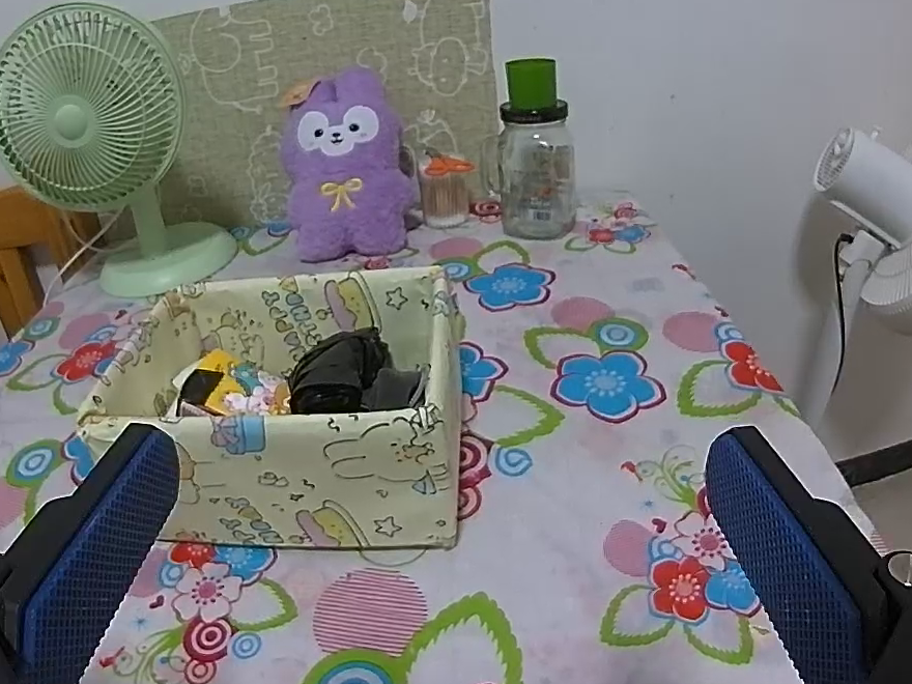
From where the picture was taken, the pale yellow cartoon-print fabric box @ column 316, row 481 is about 0.29 meters away.
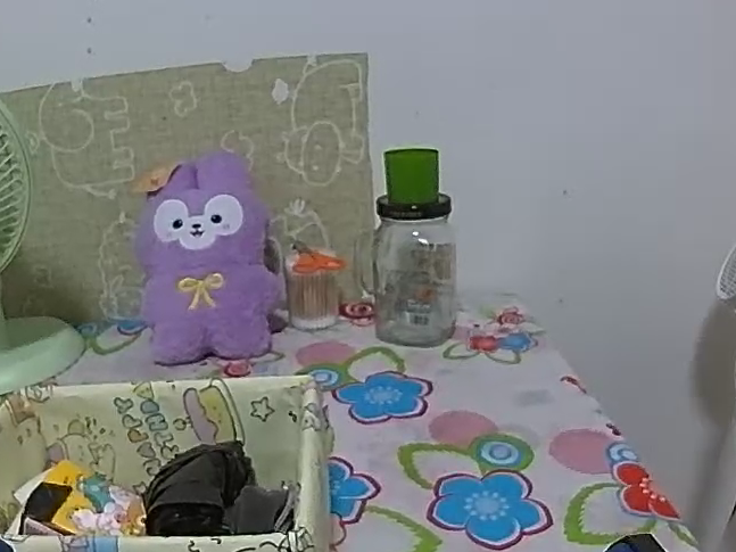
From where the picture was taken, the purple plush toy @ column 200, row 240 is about 0.67 meters away.
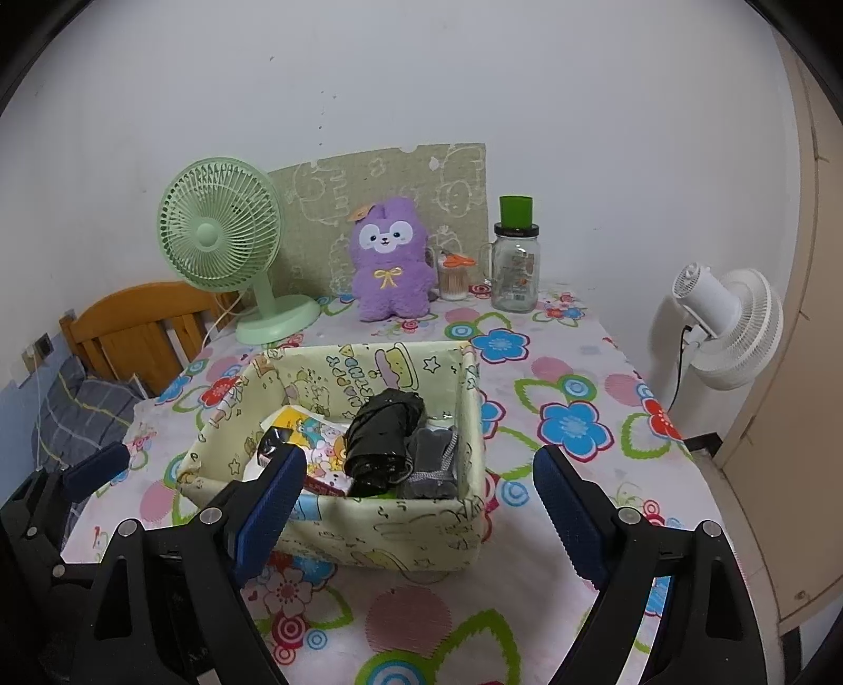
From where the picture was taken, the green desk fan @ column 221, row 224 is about 0.36 meters away.
